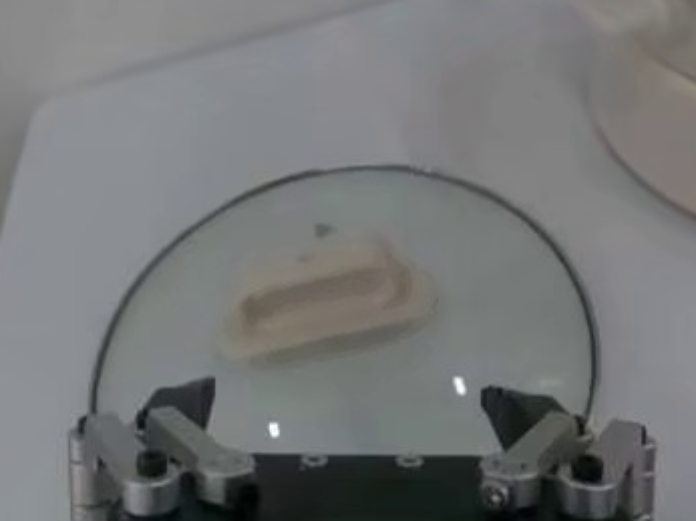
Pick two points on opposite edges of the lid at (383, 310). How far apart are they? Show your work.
Physical size ≈ 27.3 cm
Endpoints: (119, 310), (588, 310)
Size in the image = 588 − 119 = 469 px
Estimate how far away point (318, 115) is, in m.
0.519
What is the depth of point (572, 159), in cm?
43.1
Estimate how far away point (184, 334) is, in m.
0.388
